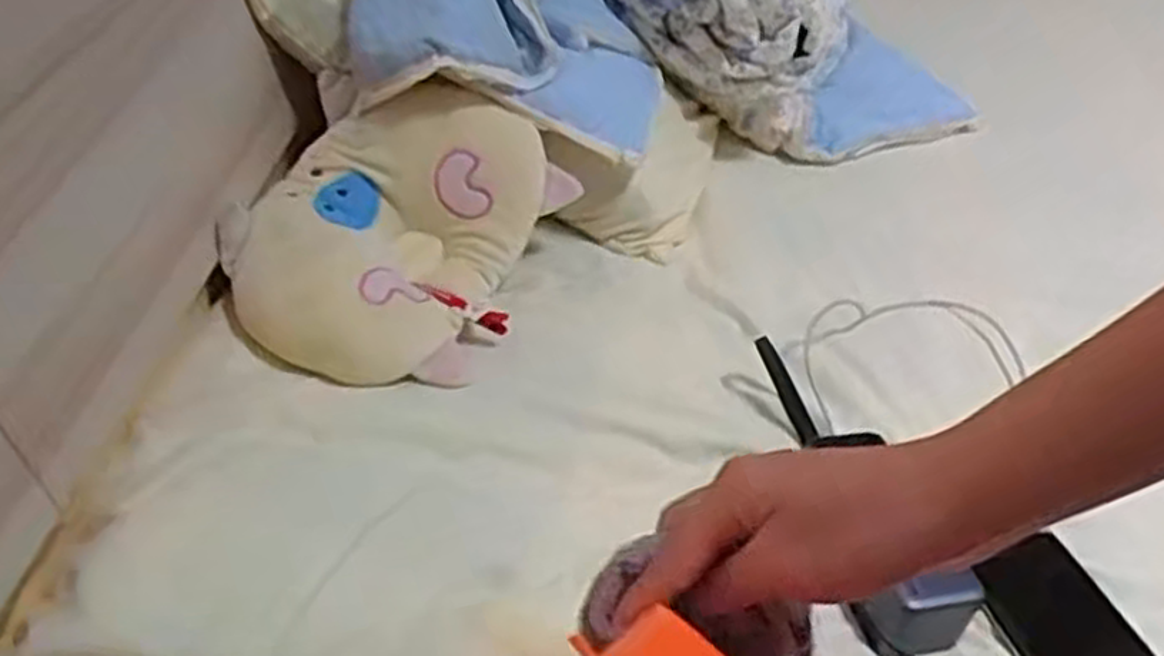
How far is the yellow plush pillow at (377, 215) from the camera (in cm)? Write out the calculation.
Opposite edges: (228, 206), (563, 206)
Actual size ~ 23.1 cm
Size in the image = 563 - 228 = 335 px
Focal length ~ 1020 px
Distance = focal length * actual size / size in the image = 1020 * 23.1 / 335 = 70.3 cm
